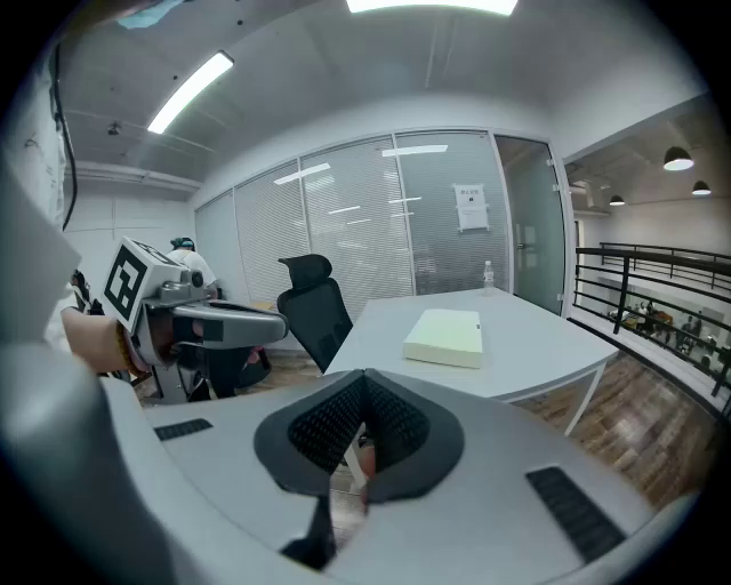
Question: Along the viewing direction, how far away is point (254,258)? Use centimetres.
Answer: 202.9 cm.

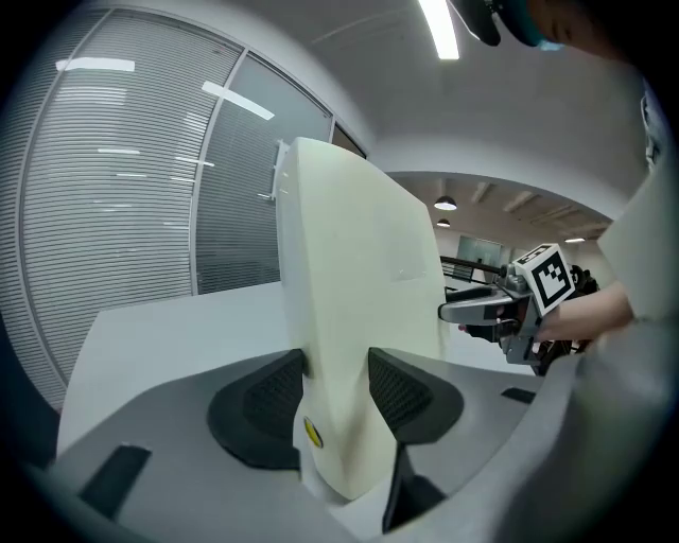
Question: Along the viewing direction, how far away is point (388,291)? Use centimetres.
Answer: 12.3 cm.

